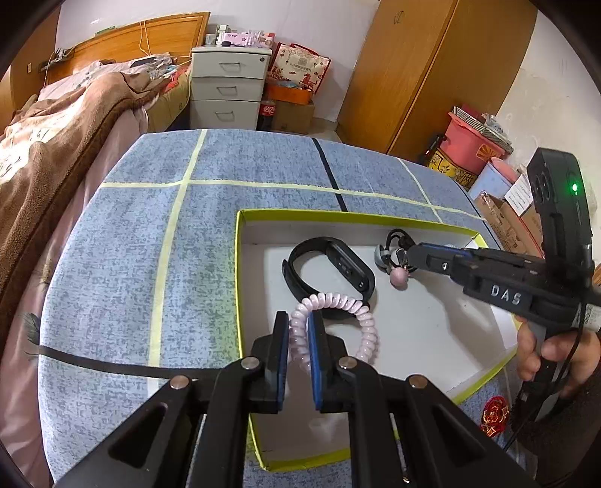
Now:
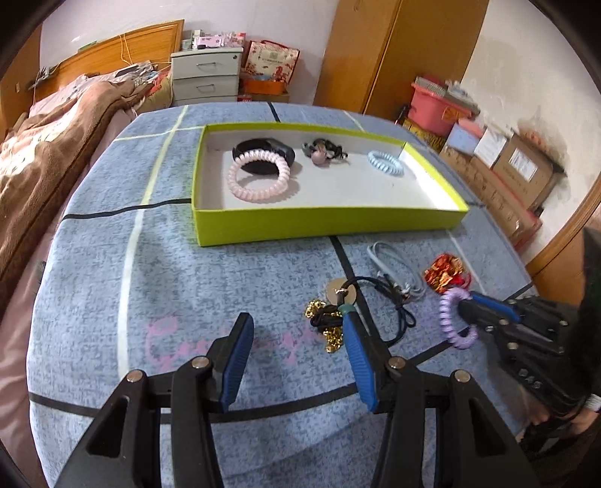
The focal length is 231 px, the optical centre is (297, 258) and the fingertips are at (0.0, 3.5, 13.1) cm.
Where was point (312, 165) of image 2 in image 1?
[389, 287]
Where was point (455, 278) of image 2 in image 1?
[499, 426]
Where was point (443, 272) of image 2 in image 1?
[492, 426]
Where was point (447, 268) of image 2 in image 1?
[496, 420]
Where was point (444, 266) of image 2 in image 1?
[494, 419]
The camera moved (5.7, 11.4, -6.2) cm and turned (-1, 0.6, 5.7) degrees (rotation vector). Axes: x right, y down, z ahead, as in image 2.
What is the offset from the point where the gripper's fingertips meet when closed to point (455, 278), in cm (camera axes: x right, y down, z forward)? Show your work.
In image 1: (499, 426)
Lens distortion: too large to triangulate
Depth by eye ≈ 17.0 cm
Right of the camera ≈ 14.1 cm
Down from the camera ≈ 1.8 cm
Offset = (right, down, depth) - fingertips = (14.1, 1.8, 17.0) - (0.0, 3.5, 13.1) = (14.1, -1.7, 3.9) cm
Between the fingers? no
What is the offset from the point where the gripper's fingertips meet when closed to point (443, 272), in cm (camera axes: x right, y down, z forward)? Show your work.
In image 1: (492, 426)
Lens distortion: too large to triangulate
Depth by eye ≈ 17.2 cm
Right of the camera ≈ 12.7 cm
Down from the camera ≈ 1.2 cm
Offset = (right, down, depth) - fingertips = (12.7, 1.2, 17.2) - (0.0, 3.5, 13.1) = (12.7, -2.3, 4.1) cm
Between the fingers? no
